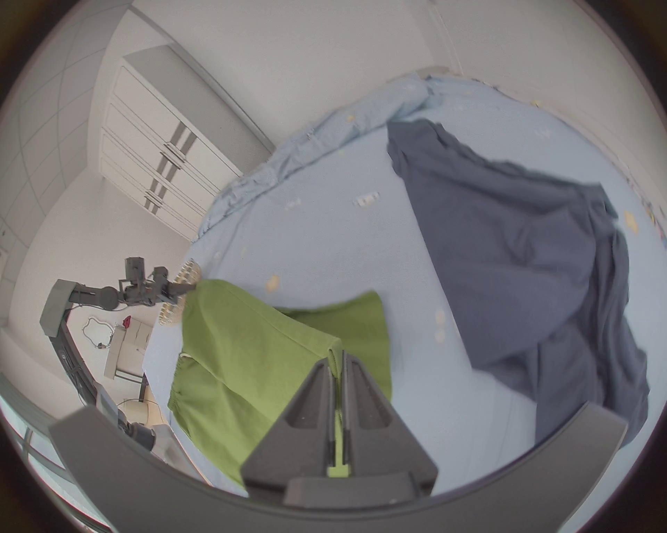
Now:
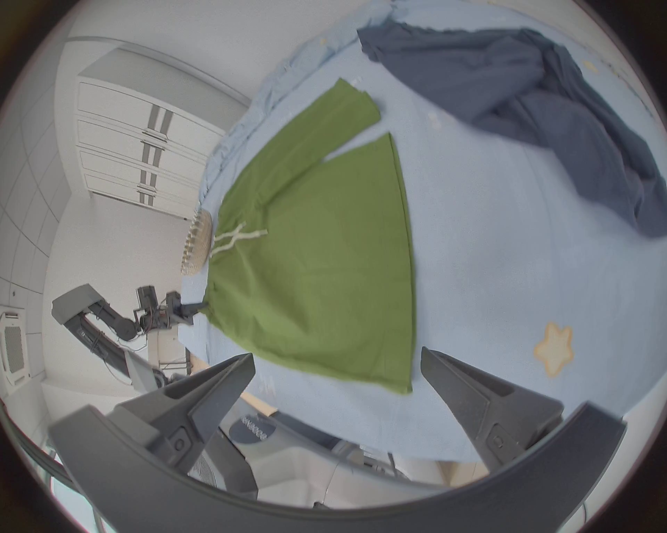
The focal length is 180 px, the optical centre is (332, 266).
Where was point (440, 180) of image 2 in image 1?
[416, 411]
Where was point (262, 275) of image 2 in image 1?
[233, 403]
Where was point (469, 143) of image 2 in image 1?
[463, 377]
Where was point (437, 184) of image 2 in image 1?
[412, 414]
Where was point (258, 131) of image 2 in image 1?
[267, 198]
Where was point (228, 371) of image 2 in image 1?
on the gripper
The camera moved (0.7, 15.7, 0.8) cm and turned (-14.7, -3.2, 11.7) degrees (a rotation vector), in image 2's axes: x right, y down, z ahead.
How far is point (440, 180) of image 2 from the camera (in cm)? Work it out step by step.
Same point in image 1: (416, 411)
Lens distortion: too large to triangulate
Estimated depth ~ 14.1 cm
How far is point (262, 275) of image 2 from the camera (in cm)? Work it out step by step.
Same point in image 1: (233, 403)
Lens distortion: too large to triangulate
Estimated depth ~ 25.6 cm
